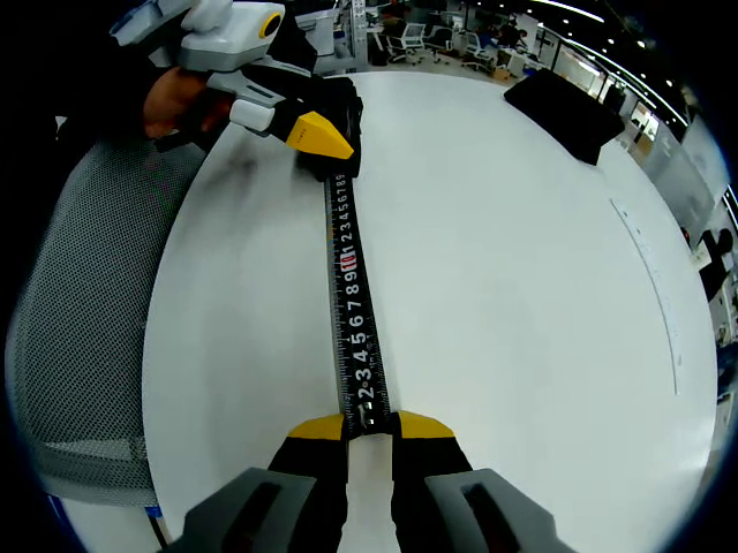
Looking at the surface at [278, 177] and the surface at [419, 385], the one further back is the surface at [278, 177].
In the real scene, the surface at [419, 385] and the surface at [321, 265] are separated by 9.9cm, point to point.
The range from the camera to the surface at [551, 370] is 12.6cm.
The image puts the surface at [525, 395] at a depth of 12.2cm.
